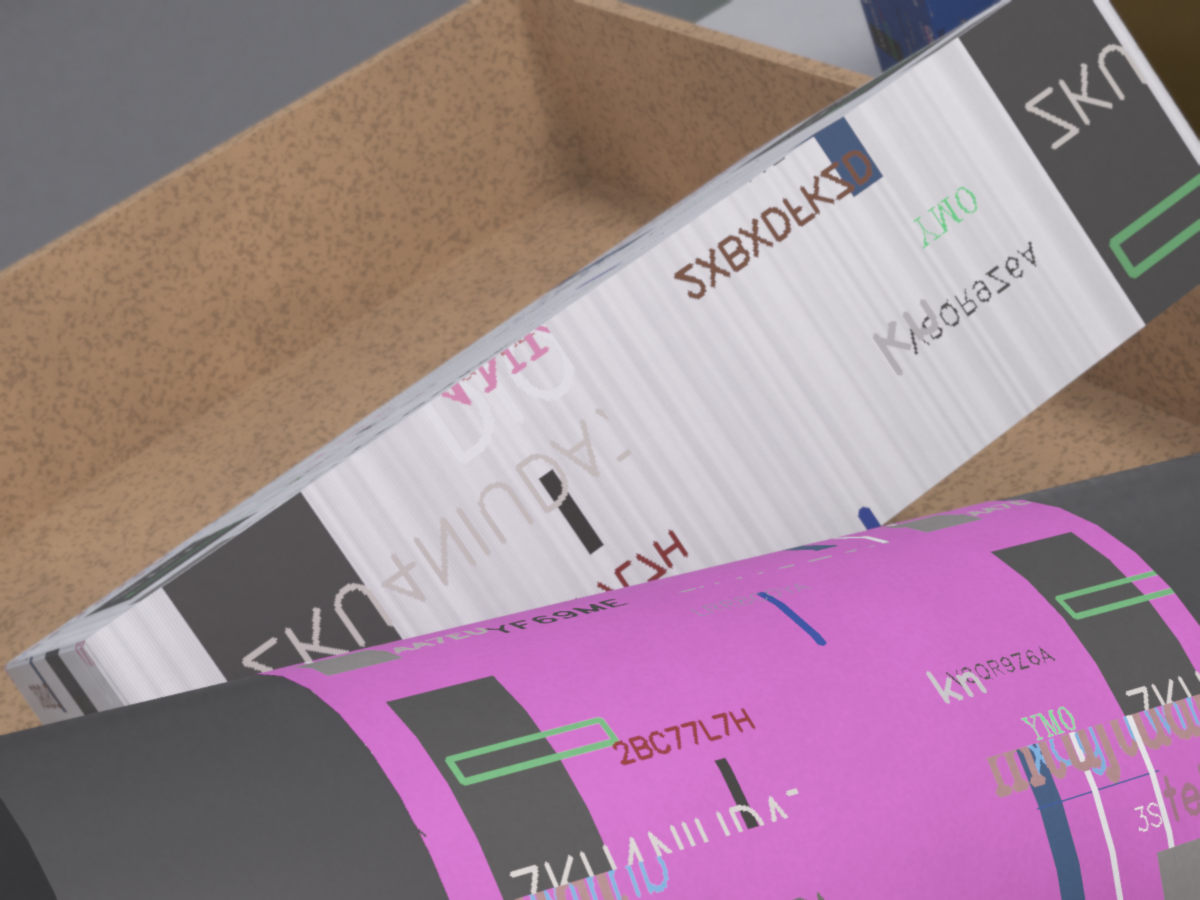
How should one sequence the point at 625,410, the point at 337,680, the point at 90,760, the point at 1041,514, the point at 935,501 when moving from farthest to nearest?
the point at 935,501
the point at 625,410
the point at 1041,514
the point at 337,680
the point at 90,760

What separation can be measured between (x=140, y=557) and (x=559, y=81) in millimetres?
210

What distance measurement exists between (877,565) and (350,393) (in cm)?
46.1

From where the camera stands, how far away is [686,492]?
425 mm

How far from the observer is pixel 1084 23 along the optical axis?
17.93 inches

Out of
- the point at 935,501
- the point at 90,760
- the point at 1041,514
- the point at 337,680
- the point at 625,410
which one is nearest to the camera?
the point at 90,760

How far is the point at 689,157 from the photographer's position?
780 mm

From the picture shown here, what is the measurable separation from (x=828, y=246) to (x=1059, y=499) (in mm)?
88

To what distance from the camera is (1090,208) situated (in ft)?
1.48

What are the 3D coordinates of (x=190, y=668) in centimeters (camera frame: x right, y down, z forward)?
(-6.3, 3.4, 39.8)

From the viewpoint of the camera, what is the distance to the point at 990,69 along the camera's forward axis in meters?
0.45

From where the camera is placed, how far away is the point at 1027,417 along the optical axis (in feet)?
2.13

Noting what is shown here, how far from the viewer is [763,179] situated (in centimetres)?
43.4

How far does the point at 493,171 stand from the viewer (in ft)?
2.73

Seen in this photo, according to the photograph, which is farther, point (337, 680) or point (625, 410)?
point (625, 410)

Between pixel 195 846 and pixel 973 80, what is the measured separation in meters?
0.23

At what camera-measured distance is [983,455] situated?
643mm

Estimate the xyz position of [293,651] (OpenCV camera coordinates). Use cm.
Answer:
(-4.8, 3.1, 40.3)

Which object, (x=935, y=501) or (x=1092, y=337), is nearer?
(x=1092, y=337)

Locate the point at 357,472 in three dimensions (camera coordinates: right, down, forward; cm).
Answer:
(-3.8, 0.4, 40.9)

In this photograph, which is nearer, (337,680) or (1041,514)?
(337,680)

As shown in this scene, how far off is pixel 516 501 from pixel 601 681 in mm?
113

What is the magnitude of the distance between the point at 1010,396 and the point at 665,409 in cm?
6.3
